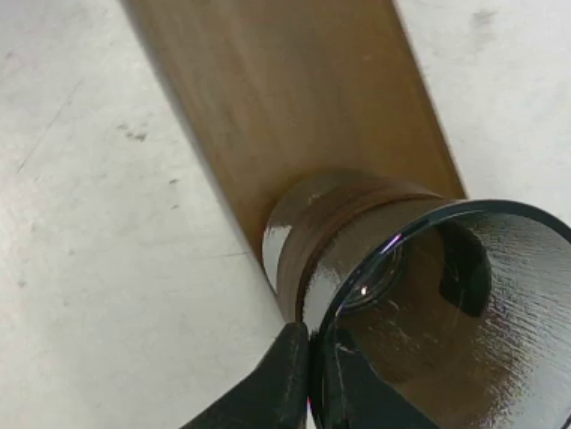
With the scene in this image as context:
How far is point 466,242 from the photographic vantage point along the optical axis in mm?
188

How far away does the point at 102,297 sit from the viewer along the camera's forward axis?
0.272 meters

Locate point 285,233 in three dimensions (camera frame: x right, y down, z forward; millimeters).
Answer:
(0, 7, 208)

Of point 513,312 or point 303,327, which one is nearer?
point 303,327

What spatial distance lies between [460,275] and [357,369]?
0.098 m

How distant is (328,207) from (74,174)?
0.132 metres

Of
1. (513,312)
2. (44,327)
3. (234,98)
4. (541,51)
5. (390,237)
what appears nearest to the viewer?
(390,237)

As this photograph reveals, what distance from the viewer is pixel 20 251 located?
0.264 meters

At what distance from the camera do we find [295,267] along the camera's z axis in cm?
17.9

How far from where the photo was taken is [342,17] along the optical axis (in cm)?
25.2

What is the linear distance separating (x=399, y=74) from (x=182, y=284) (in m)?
0.136

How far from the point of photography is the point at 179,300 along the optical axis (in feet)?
0.914

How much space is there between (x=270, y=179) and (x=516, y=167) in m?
0.136

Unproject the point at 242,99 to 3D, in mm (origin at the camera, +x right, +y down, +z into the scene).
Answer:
(-17, -46, 248)

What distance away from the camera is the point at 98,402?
27.7cm

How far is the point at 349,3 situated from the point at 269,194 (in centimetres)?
8.6

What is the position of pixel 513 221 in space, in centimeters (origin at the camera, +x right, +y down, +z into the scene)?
(5.8, 0.2, 14.7)

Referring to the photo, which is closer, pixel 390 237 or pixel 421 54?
pixel 390 237

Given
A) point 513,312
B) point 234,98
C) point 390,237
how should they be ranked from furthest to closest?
point 234,98 > point 513,312 > point 390,237

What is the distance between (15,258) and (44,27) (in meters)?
0.098

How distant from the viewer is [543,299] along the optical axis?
0.162 metres

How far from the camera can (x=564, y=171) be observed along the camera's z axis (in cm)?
30.9
